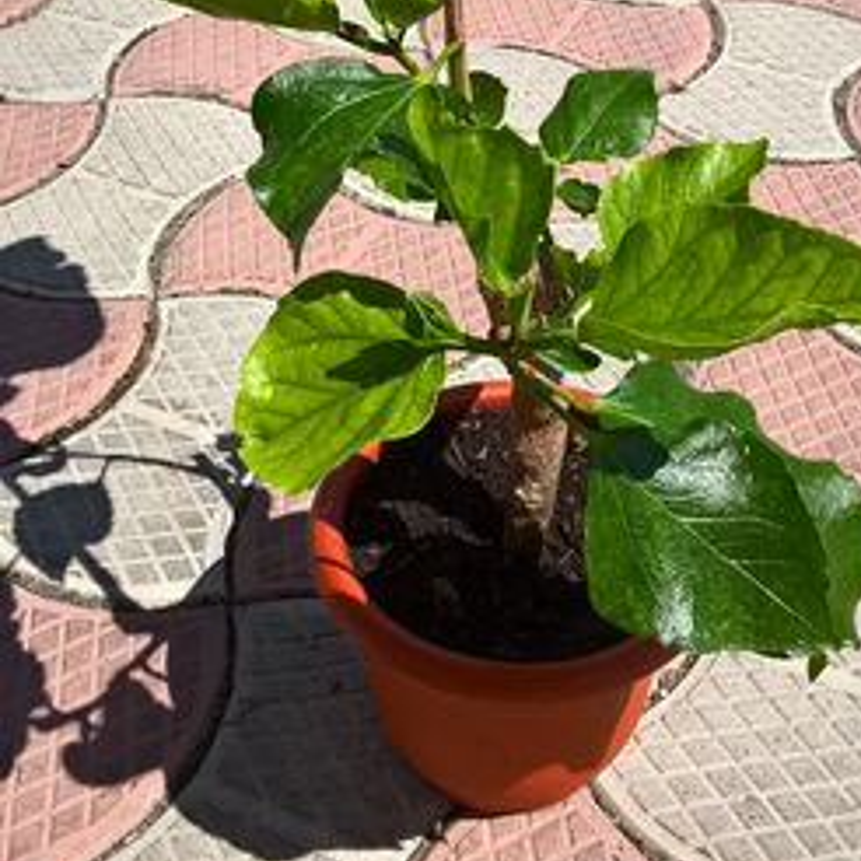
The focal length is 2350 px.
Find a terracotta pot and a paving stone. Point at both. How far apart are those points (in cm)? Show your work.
Terracotta pot: pixel (470, 694), depth ≈ 99.3 cm
Paving stone: pixel (813, 750), depth ≈ 113.2 cm
Gap in the image plane ≈ 17.3 cm
Depth gap = 113.2 - 99.3 = 13.9 cm
Distance = sqrt(gap in the image plane^2 + depth gap^2) = sqrt(17.3^2 + 13.9^2) = 22.2 cm
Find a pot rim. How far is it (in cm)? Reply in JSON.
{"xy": [425, 649], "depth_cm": 99.6}
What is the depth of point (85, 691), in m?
1.140
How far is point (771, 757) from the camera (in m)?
1.127
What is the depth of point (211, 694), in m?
1.142
